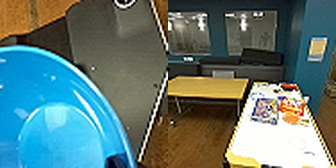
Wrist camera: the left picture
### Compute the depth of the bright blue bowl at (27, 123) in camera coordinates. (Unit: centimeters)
19.7

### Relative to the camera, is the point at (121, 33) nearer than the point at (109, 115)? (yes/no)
no

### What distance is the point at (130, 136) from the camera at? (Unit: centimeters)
40.1

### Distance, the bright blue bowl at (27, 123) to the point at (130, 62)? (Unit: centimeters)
29.7

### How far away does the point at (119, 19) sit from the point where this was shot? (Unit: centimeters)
44.5

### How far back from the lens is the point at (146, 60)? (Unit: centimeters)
41.1

